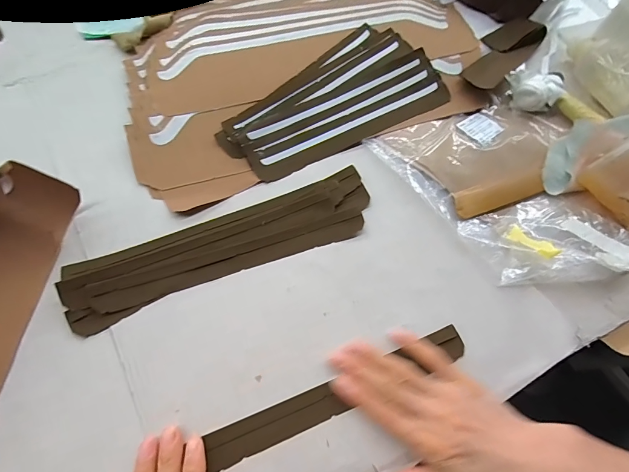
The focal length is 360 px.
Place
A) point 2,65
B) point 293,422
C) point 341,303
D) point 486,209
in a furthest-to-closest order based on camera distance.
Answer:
point 2,65 > point 486,209 > point 341,303 > point 293,422

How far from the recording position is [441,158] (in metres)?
0.40

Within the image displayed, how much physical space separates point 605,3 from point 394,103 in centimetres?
42.1

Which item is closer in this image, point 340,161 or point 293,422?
point 293,422

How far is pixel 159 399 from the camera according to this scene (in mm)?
288

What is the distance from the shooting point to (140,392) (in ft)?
0.95

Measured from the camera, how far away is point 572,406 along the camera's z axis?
1.02 m

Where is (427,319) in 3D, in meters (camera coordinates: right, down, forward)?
(0.105, 0.078, 0.331)

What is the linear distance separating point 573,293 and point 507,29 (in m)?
0.39

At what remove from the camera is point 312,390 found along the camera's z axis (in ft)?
0.97

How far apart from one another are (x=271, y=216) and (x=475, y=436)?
25.4 centimetres

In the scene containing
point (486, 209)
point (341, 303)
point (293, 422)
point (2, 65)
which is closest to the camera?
point (293, 422)

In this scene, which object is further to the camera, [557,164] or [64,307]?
[557,164]

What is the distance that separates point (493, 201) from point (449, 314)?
138 mm

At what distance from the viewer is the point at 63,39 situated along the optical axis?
0.46m

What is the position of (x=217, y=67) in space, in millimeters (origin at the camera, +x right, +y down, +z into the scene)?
(-118, -204, 432)

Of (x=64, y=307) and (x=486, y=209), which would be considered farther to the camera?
(x=486, y=209)

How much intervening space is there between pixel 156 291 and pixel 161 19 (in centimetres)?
35.4

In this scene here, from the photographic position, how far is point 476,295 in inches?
13.41

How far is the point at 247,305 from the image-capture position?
0.33 meters

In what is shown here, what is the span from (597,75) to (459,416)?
470 millimetres

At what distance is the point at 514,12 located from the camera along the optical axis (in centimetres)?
50.6

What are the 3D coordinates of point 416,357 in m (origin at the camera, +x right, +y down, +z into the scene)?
(0.086, 0.103, 0.302)
